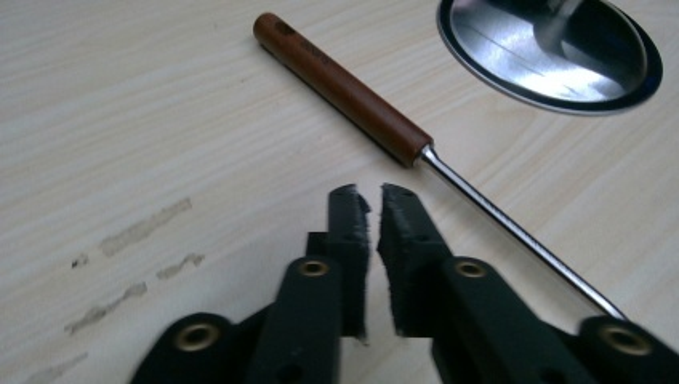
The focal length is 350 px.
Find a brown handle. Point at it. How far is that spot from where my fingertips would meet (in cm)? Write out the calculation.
Where the fingertips would meet: pixel (369, 215), depth ≈ 11.4 cm
Brown handle: pixel (364, 108), depth ≈ 17.4 cm
Forward = object depth − fingertip depth = 17.4 − 11.4 = 6.0 cm
Right of the fingertips ≈ 0.3 cm
Down from the fingertips ≈ -5.0 cm
Distance = √(forward² + right² + down²) = √(6.0² + 0.3² + (-5.0)²) = 7.8 cm
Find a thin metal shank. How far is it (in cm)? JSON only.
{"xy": [428, 156], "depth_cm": 16.6}
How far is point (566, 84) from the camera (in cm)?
20.9
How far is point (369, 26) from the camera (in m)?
0.231
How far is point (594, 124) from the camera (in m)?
0.198
